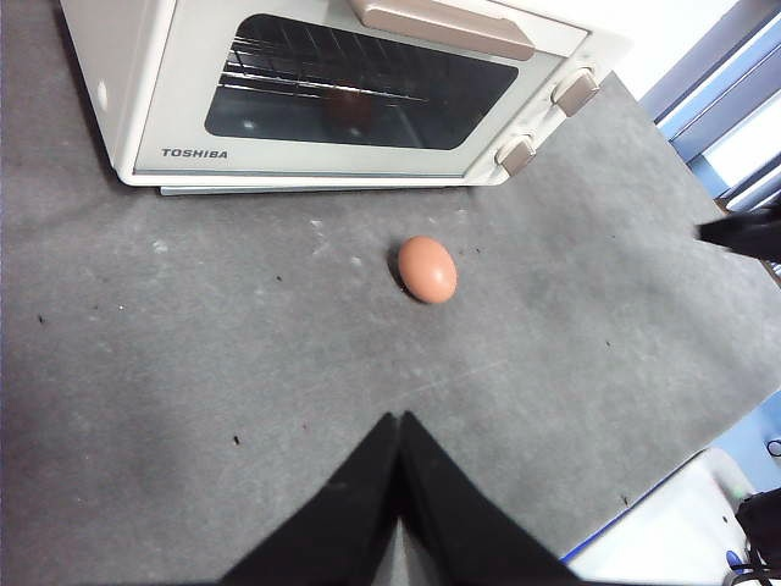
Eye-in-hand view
<question>From the camera's view, which side of the tan door handle at pixel <435, 21> should you push, left or right, to slide it toward the cream toaster oven at pixel <223, 97>?</question>
<answer>Right</answer>
<question>Suppose the wrist-camera picture is spun 180 degrees. Of the tan door handle at pixel <435, 21> or the egg at pixel <427, 267>, which ends up closer to the image's top?</question>
<answer>The egg</answer>
<question>In image coordinates where x increases rightward, what sign, negative or positive, does the horizontal displacement from the tan door handle at pixel <435, 21> to the cream toaster oven at pixel <223, 97> have?</question>
<answer>Negative</answer>
